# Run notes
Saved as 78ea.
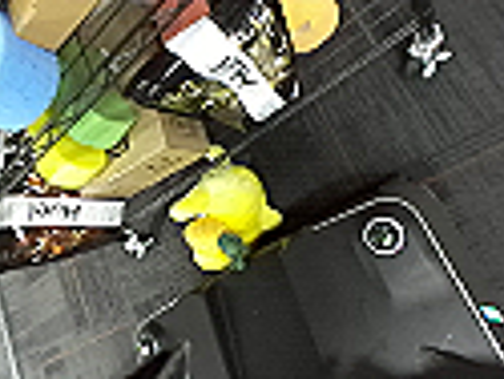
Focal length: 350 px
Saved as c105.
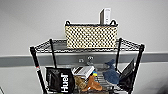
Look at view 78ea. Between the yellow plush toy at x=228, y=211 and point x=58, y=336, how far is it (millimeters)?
1106 mm

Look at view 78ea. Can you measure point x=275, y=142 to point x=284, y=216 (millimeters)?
190 mm

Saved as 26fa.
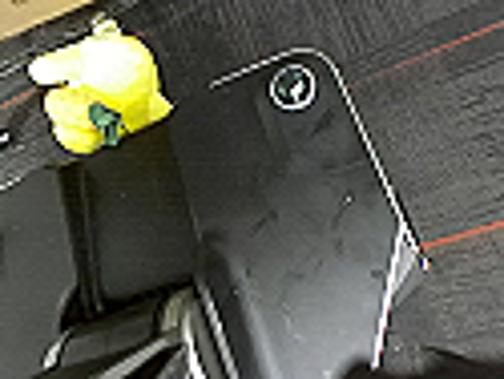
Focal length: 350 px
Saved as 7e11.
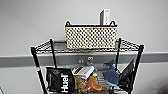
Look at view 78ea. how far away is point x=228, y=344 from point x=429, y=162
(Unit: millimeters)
551 mm

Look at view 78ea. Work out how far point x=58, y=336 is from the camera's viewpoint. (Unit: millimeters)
1398 mm

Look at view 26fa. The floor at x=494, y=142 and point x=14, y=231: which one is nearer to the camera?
point x=14, y=231

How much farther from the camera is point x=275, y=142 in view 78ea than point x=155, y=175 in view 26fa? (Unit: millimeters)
402 mm

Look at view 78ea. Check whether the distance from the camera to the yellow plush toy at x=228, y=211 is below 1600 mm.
yep

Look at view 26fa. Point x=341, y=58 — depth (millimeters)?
700 mm

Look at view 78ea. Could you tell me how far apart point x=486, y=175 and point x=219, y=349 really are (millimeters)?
613 mm

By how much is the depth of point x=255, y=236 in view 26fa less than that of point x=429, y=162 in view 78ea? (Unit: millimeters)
317 mm

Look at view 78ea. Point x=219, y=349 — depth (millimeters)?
657 mm

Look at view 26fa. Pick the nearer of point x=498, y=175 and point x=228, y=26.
point x=498, y=175

